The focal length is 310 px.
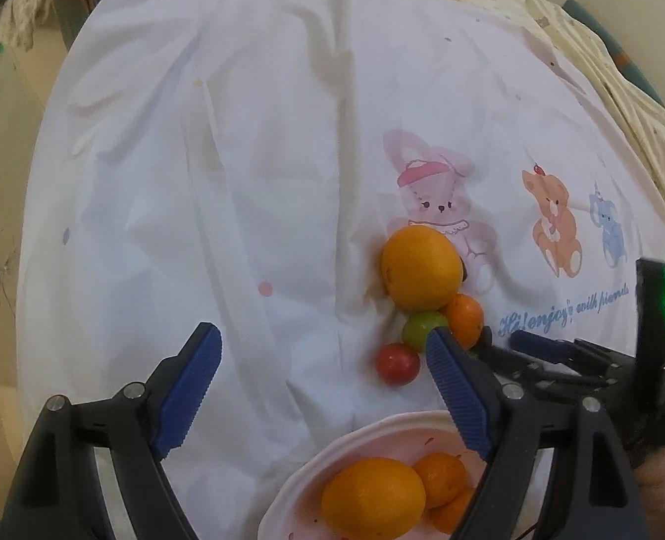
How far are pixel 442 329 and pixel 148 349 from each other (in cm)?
15.3

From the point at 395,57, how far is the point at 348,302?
28.3 cm

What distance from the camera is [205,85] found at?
8.15 inches

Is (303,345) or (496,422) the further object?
(303,345)

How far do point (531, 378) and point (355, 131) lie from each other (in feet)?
0.723

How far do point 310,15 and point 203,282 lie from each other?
12.35 inches

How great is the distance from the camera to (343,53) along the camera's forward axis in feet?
0.752

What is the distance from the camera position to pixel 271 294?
0.190 metres

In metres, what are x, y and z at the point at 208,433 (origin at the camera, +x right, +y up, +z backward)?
(-0.072, -0.099, -0.151)

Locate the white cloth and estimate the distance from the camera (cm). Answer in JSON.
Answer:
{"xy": [221, 177], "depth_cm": 19.2}

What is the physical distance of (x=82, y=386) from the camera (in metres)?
0.116

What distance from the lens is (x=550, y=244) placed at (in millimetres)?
271

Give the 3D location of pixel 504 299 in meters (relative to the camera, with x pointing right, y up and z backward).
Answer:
(0.155, -0.028, -0.243)

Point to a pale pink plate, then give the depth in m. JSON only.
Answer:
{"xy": [300, 489], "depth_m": 0.149}

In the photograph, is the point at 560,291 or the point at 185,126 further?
the point at 560,291

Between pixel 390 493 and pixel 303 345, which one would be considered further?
pixel 303 345

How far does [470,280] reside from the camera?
0.792 feet

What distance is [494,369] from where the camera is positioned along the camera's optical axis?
0.617 feet

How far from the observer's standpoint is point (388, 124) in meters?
0.258
